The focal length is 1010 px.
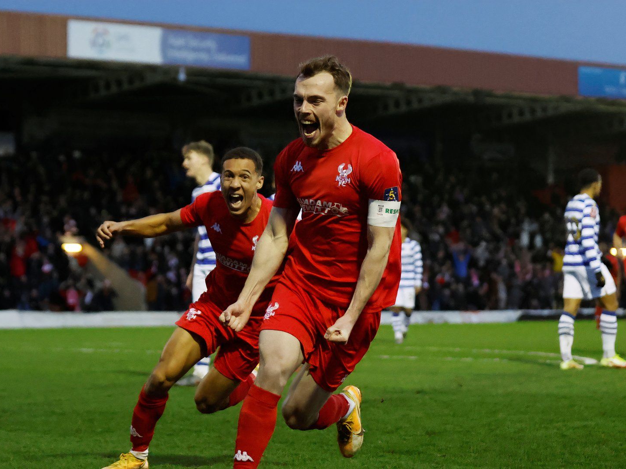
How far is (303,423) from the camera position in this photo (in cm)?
566

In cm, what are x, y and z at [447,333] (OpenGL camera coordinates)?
(272, -201, -2061)

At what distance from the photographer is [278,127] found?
36.2 m

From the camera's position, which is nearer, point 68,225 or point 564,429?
point 564,429

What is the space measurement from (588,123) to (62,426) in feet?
108

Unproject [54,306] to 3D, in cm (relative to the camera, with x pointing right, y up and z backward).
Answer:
(-618, -173, -2402)

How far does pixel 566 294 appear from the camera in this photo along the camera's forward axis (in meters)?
12.3

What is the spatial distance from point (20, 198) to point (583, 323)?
1481cm

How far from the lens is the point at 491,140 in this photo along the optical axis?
39.3 meters

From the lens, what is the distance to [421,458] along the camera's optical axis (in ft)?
21.3

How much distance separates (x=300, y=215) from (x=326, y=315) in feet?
2.49

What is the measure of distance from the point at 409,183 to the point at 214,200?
90.4ft

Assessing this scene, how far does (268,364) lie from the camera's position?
515cm

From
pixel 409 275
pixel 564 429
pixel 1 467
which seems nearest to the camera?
pixel 1 467

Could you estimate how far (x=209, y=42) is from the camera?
26831 millimetres

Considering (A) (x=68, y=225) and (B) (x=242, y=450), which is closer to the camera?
(B) (x=242, y=450)

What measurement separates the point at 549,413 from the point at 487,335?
11338 mm

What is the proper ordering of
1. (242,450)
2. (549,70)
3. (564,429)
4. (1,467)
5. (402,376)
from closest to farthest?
(242,450) → (1,467) → (564,429) → (402,376) → (549,70)

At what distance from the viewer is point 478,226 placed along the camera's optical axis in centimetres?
3182

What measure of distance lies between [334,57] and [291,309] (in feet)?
4.47

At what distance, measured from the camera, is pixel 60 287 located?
24130 mm

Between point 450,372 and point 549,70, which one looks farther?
point 549,70

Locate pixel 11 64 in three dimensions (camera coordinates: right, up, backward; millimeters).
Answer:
(-7834, 4424, -26058)
